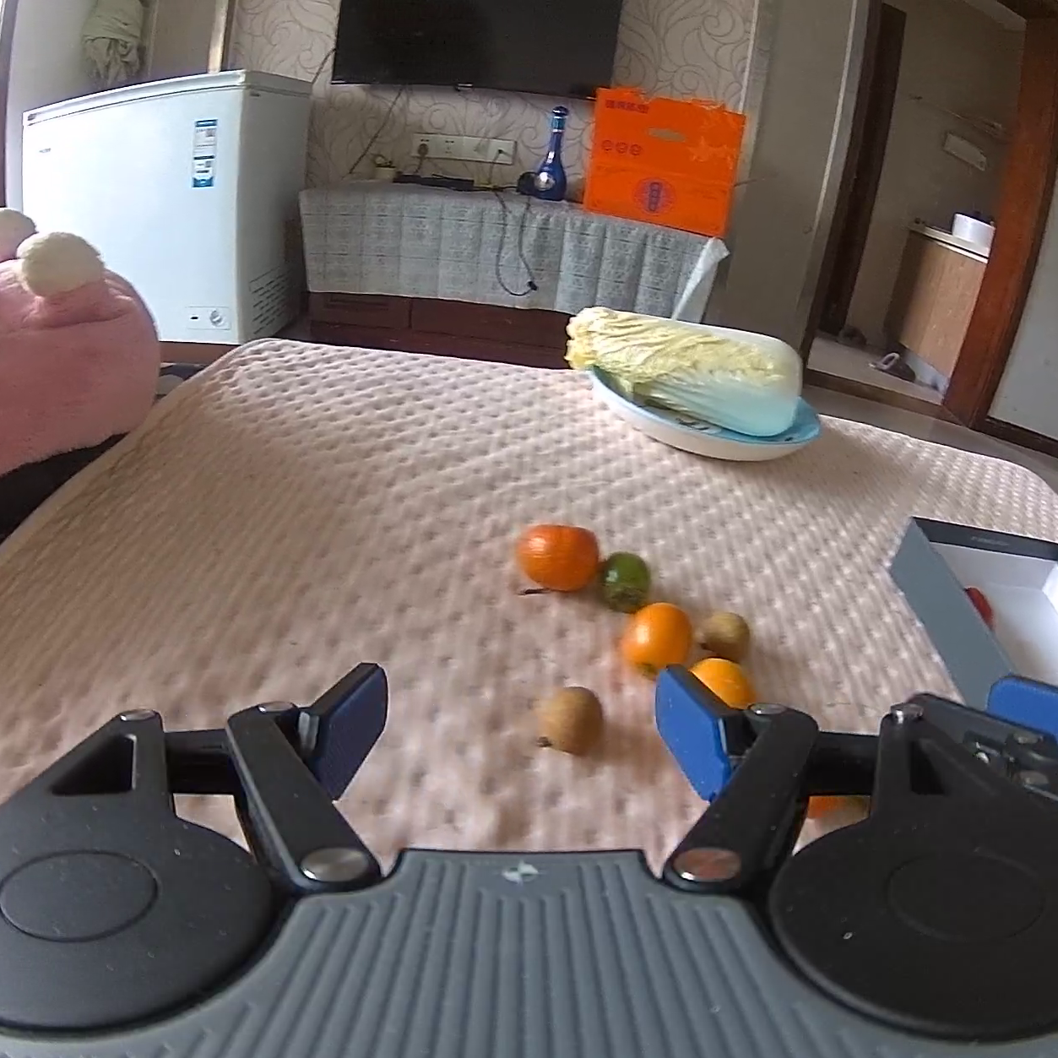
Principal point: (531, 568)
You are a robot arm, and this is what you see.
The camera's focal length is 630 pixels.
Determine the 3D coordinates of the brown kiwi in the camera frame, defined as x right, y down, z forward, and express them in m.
(0.017, 0.071, 0.225)
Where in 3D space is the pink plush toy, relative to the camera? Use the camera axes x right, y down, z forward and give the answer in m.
(-0.298, -0.101, 0.267)
